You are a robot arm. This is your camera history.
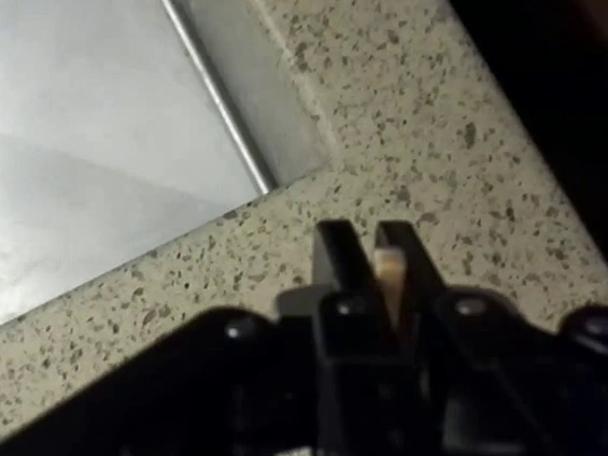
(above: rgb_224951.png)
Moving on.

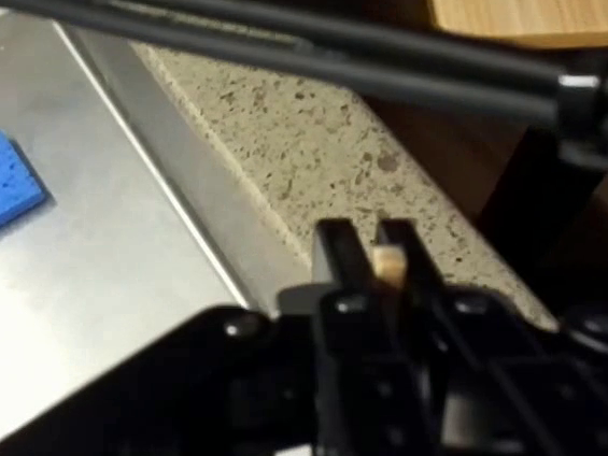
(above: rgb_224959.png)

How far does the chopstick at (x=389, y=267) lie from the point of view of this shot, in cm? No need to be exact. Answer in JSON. {"result_cm": 16}
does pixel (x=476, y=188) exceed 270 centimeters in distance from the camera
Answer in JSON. {"result": false}
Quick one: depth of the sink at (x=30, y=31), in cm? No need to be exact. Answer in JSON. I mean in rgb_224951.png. {"result_cm": 52}
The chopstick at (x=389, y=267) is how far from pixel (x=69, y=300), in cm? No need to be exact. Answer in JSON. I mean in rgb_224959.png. {"result_cm": 44}
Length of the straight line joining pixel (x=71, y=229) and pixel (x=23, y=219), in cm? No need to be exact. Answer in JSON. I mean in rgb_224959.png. {"result_cm": 4}
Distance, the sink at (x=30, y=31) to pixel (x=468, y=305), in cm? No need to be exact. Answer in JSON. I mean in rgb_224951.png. {"result_cm": 47}
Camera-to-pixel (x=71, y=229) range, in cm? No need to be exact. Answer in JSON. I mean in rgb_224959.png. {"result_cm": 57}
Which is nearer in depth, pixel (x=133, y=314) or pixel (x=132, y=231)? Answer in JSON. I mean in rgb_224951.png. {"result": "pixel (x=133, y=314)"}
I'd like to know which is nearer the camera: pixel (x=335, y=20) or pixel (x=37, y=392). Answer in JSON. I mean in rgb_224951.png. {"result": "pixel (x=37, y=392)"}
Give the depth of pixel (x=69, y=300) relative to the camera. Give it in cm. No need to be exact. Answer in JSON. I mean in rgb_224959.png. {"result_cm": 55}
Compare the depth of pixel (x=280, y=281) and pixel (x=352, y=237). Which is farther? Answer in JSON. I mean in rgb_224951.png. {"result": "pixel (x=280, y=281)"}
